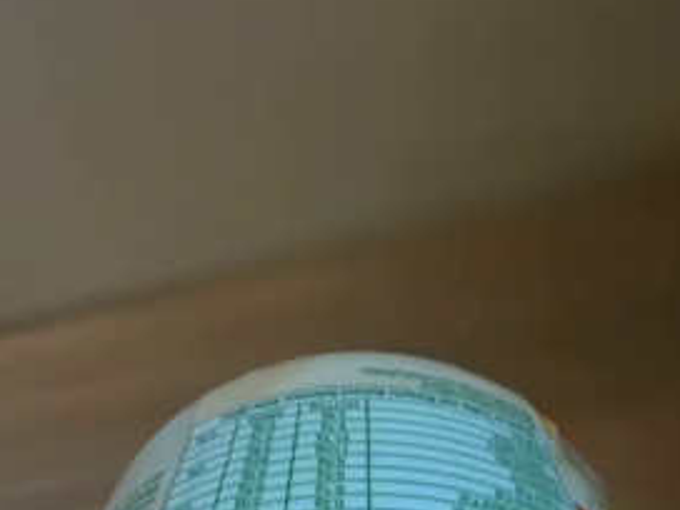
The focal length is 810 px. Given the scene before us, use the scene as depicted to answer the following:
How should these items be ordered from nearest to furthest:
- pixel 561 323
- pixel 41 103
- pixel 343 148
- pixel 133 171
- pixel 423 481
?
pixel 423 481 → pixel 41 103 → pixel 133 171 → pixel 343 148 → pixel 561 323

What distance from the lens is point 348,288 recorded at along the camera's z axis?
1.448 feet

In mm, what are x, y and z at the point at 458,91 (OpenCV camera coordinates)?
(57, -78, 393)

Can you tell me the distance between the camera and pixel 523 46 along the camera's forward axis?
1.253ft

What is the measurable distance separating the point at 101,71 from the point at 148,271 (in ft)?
0.452

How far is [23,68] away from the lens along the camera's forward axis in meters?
0.308

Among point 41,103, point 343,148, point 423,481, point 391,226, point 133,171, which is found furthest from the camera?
point 391,226

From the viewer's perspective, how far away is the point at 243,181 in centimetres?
39.7

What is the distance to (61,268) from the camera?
1.340 feet

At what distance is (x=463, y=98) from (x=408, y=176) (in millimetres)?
56

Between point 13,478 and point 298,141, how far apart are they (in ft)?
0.682

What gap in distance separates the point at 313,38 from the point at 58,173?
124mm

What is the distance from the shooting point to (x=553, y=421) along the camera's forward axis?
0.398 metres

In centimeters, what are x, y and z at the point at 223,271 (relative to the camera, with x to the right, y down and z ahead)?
(-6.3, 0.9, 44.7)

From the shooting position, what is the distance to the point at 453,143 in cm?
42.4

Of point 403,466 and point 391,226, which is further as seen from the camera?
point 391,226

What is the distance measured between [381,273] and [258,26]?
166 mm

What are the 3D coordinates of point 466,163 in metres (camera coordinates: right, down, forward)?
(0.069, -0.049, 0.442)

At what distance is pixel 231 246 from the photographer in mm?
438

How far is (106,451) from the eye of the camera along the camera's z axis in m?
0.388

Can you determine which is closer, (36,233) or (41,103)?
(41,103)

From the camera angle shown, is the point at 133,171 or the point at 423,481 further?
the point at 133,171

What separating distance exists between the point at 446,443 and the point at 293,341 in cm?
34.4
